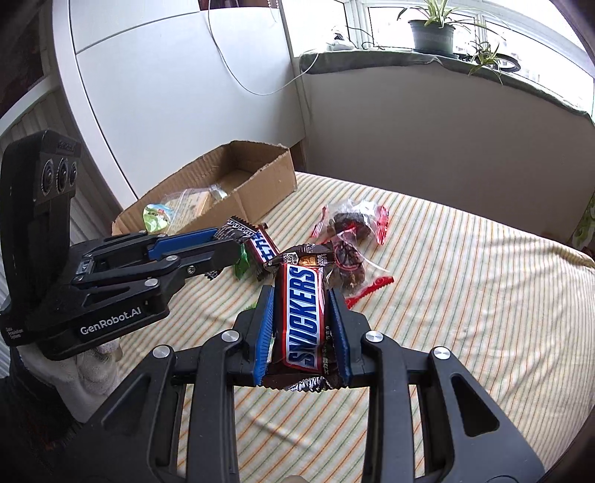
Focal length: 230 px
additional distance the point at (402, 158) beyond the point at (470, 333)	50.6 centimetres
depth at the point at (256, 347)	7.4 centimetres
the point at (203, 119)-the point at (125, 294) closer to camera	The point at (125, 294)
